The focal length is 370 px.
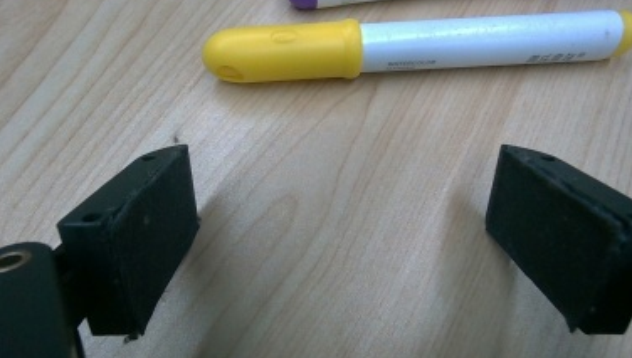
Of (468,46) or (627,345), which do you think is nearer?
(627,345)

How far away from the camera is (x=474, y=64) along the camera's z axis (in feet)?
0.38

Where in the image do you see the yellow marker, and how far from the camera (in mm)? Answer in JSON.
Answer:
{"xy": [414, 47], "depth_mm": 108}

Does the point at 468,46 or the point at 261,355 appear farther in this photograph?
the point at 468,46

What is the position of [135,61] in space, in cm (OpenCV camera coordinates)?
(-6.1, -4.0, 12.1)

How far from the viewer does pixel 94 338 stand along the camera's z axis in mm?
86

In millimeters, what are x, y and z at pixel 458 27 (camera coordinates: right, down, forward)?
(43, -46, 109)

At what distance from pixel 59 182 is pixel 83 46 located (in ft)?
0.17

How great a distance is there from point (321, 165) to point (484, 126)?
0.05 meters

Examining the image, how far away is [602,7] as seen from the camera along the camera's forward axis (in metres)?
0.13

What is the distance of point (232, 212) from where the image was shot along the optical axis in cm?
10.0

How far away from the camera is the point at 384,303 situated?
0.299ft

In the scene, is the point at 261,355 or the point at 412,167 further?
the point at 412,167

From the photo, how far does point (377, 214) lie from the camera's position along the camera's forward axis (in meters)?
0.10

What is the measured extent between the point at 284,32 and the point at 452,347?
0.310ft

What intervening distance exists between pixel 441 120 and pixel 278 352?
0.08 m

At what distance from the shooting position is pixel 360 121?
112 millimetres

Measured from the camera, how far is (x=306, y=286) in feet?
0.30
